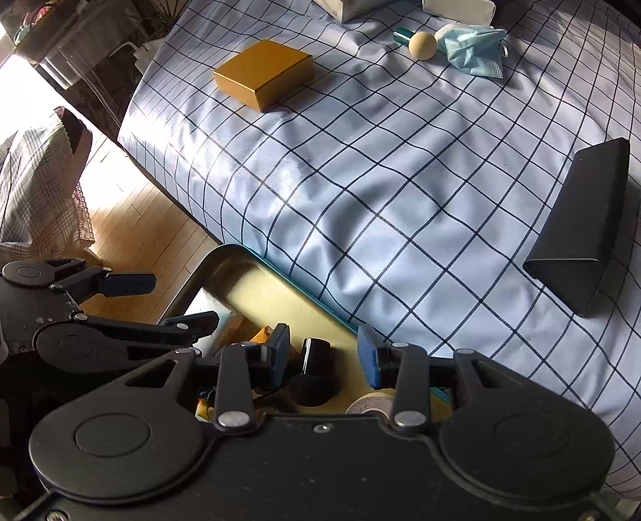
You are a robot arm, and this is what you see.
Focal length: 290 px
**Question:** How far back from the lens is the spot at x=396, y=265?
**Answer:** Approx. 21.6 cm.

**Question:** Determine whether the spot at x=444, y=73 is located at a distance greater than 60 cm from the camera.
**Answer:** No.

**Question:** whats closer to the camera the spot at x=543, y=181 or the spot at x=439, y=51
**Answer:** The spot at x=543, y=181.

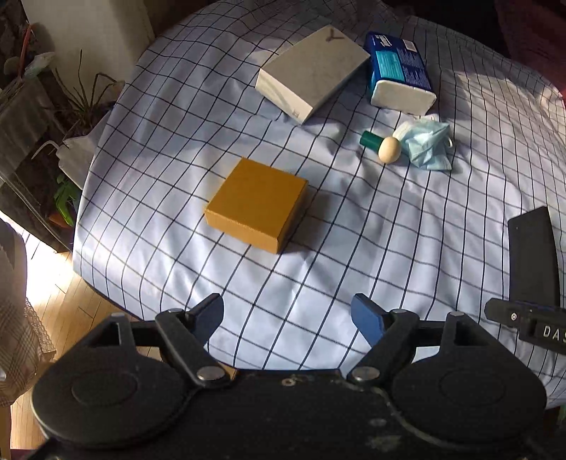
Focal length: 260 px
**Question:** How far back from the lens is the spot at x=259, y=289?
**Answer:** Approx. 26.1 cm.

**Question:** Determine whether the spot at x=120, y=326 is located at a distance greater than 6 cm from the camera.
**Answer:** Yes.

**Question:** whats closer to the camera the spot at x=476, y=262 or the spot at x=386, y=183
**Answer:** The spot at x=476, y=262.

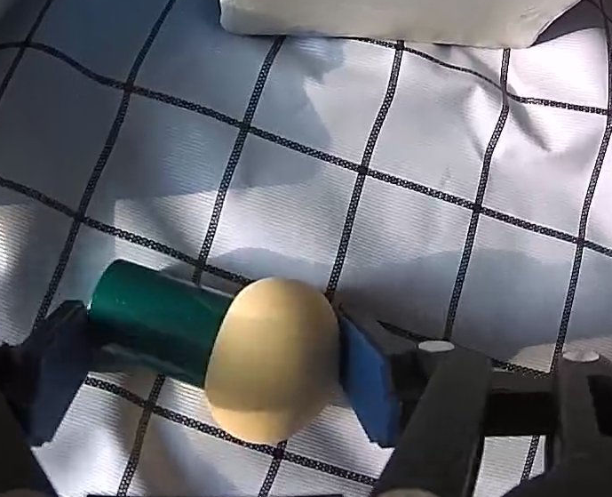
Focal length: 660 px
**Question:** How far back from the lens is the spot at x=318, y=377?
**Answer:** Approx. 13.8 cm.

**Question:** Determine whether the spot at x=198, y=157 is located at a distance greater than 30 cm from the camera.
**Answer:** No.

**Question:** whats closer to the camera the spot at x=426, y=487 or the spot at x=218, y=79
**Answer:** The spot at x=426, y=487.

